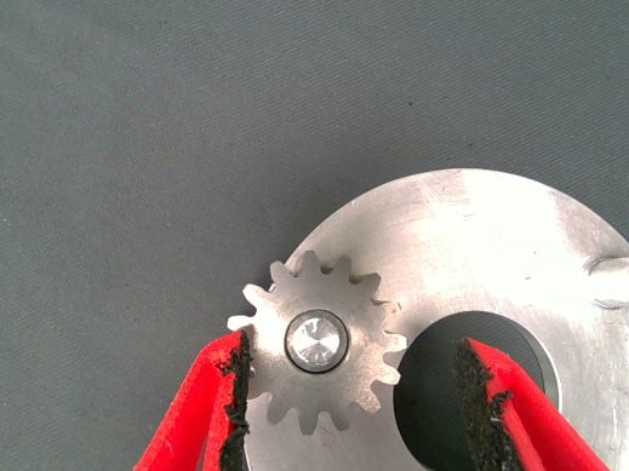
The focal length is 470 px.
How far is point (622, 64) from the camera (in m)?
0.162
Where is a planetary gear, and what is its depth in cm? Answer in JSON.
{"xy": [318, 342], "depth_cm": 9.5}
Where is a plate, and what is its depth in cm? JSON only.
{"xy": [495, 246], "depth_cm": 13.8}
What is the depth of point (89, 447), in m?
0.132
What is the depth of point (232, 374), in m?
0.086
